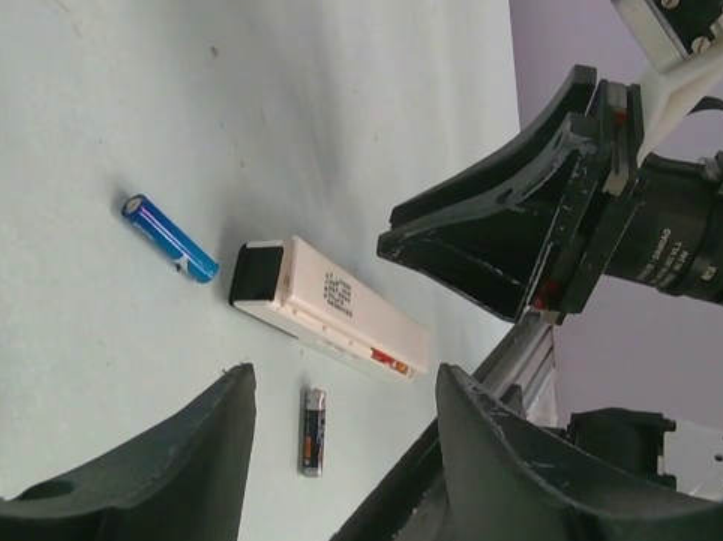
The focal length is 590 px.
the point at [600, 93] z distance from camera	248 mm
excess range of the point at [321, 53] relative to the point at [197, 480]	233 mm
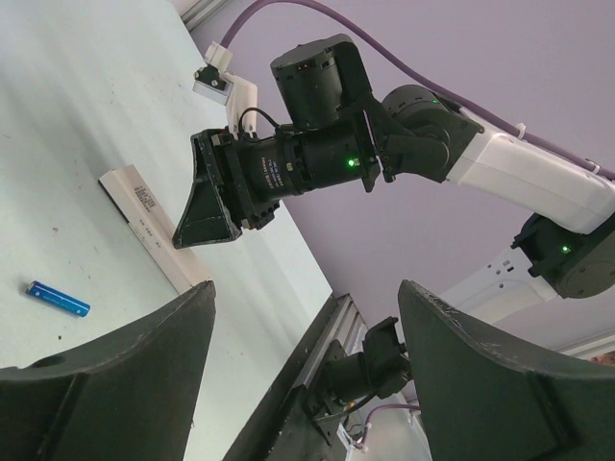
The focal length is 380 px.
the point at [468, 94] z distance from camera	725 mm
